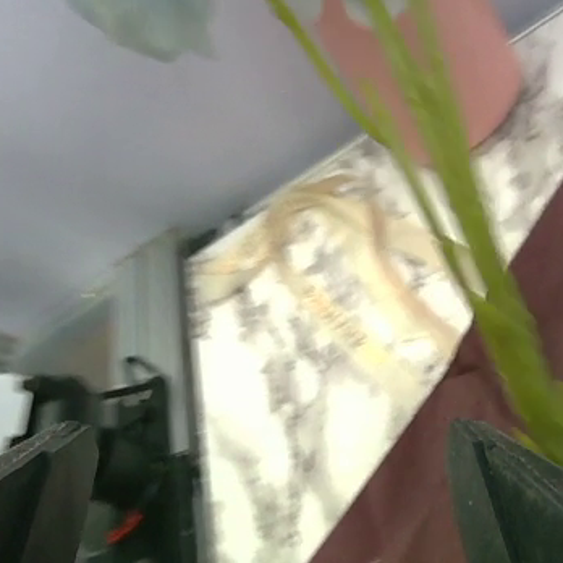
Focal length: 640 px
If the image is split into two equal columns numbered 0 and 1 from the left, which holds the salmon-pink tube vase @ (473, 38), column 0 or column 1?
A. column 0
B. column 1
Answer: B
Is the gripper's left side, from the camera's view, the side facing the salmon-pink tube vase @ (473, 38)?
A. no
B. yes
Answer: A
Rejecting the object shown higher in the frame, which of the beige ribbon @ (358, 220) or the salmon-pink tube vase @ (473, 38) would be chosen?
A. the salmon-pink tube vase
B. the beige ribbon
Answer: B
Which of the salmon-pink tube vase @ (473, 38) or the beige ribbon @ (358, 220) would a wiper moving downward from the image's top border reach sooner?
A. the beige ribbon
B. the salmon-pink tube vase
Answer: B
